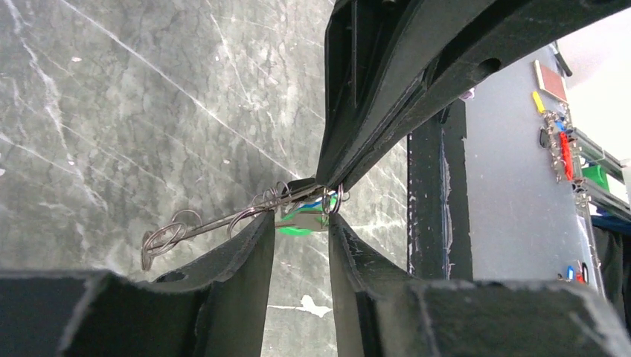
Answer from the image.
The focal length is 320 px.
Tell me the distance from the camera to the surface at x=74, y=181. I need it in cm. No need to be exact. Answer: about 22 centimetres
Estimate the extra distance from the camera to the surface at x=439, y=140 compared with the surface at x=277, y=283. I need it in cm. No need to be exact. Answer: about 17 centimetres
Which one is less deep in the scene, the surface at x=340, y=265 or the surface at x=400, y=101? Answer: the surface at x=340, y=265
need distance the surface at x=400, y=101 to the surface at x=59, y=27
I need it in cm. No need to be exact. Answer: about 26 centimetres
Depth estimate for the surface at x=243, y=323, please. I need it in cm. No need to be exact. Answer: about 8 centimetres
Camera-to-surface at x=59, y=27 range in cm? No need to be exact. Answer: about 23 centimetres
